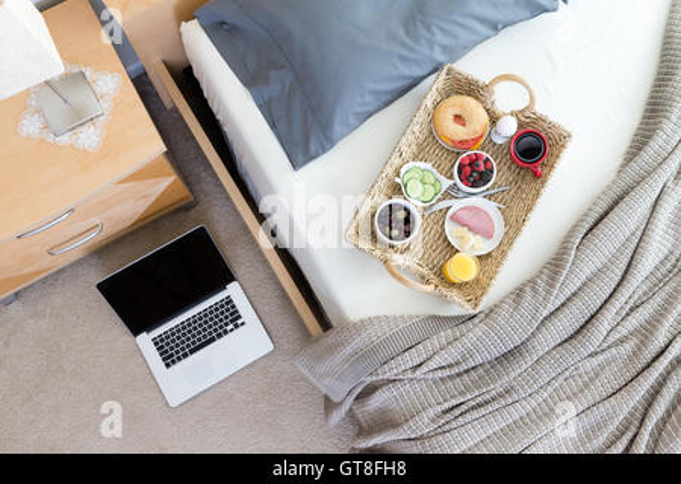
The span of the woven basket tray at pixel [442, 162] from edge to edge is 1.2 ft.
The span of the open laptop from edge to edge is 1.1 ft.
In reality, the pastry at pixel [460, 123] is 0.4 ft wide.
